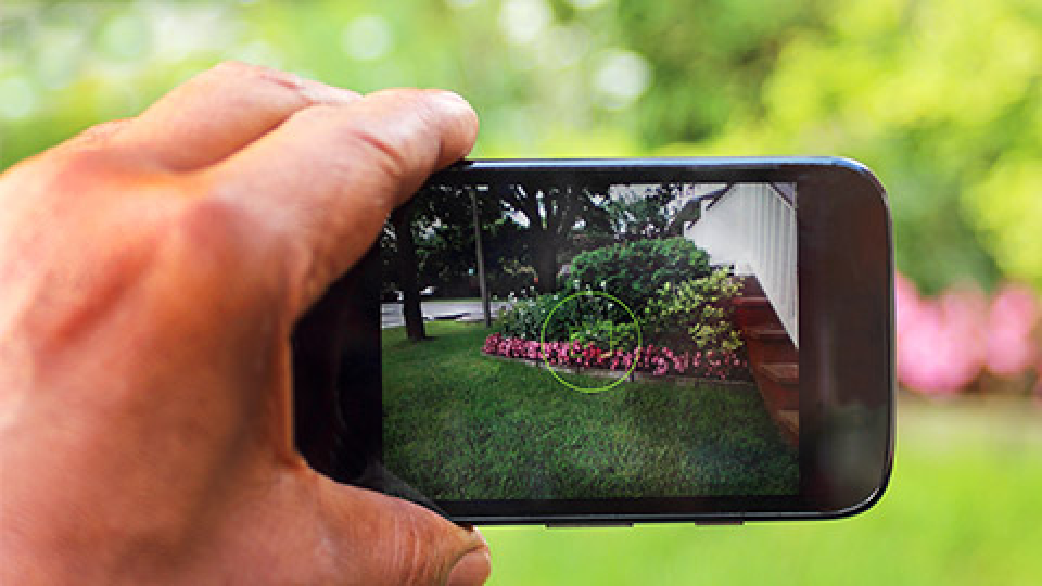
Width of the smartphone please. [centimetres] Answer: Somewhere near 6.8 centimetres.
